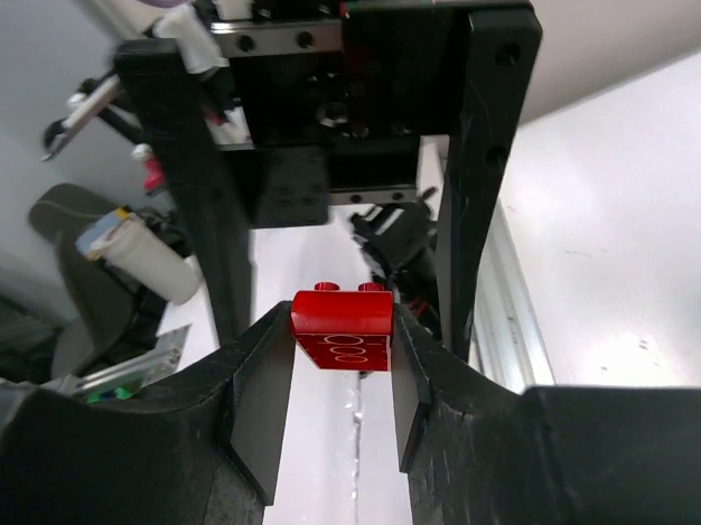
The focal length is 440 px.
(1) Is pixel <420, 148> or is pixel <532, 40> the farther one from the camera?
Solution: Pixel <420, 148>
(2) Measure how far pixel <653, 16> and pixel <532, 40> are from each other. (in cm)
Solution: 66.1 centimeters
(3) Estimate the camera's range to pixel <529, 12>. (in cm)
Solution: 12.8 centimeters
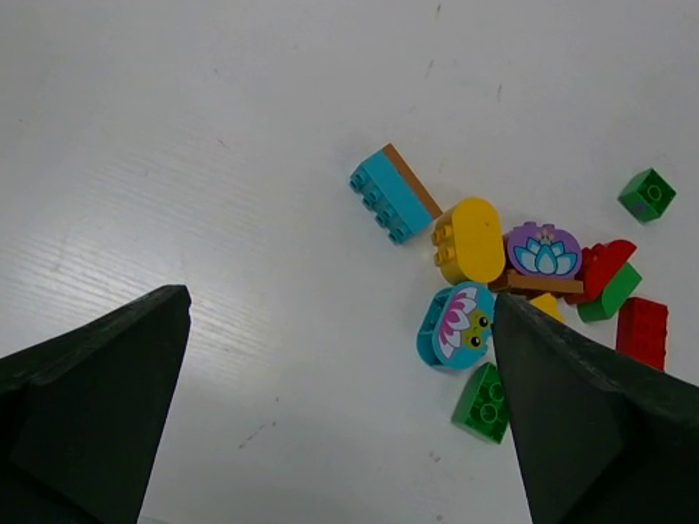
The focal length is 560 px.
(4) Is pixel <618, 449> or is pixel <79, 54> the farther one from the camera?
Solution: Pixel <79, 54>
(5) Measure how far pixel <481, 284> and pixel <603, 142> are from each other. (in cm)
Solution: 19.8 centimeters
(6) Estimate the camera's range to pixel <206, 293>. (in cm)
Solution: 37.6 centimeters
